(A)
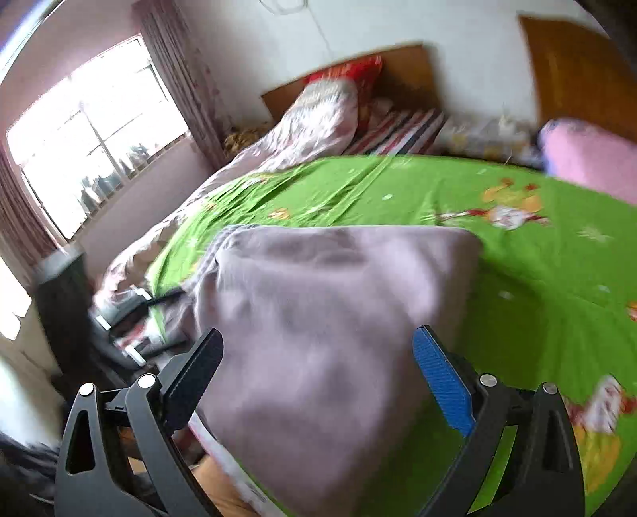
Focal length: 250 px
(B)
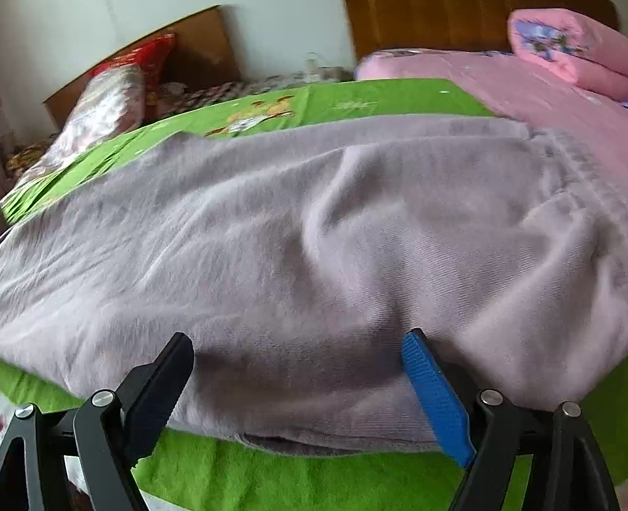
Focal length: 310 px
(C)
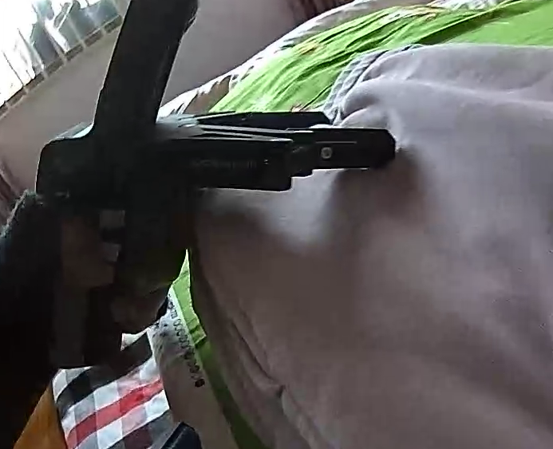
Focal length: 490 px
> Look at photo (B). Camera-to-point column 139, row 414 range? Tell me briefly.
Estimated at 0.06m.
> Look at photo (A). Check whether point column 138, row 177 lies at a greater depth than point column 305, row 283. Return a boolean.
true
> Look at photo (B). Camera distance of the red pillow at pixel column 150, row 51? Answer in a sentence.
It's roughly 1.25m from the lens.
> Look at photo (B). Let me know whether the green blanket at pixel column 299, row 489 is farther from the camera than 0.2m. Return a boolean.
false
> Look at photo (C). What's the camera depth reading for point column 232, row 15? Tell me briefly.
Roughly 2.29m.
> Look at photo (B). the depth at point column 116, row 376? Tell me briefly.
About 0.12m from the camera.
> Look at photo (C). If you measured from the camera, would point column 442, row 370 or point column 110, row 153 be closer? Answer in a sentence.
Point column 442, row 370 is nearer the lens.
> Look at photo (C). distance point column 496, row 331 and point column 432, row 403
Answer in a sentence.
That's roughly 0.03m.
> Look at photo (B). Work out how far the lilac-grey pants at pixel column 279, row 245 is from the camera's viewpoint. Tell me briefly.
Depth: 0.16m.
